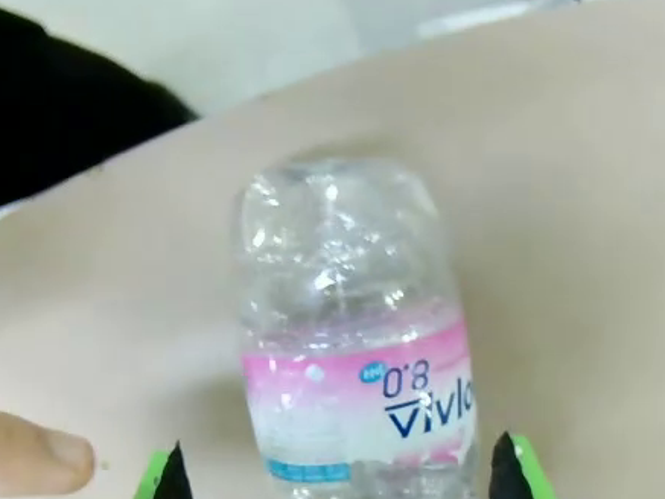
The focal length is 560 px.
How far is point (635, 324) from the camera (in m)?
0.152
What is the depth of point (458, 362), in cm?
12.5
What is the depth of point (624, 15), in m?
0.133
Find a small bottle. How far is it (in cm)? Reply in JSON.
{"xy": [359, 420], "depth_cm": 11.9}
